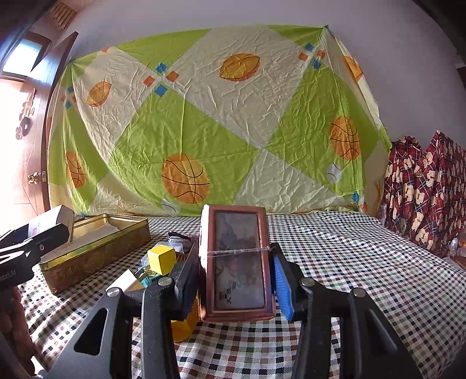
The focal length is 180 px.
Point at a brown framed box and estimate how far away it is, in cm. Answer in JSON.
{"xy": [235, 282], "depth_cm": 9.1}
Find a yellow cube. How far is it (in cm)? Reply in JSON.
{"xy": [162, 257], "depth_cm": 19.6}
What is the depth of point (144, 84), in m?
0.471
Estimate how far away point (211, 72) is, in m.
0.476
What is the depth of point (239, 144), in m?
0.518
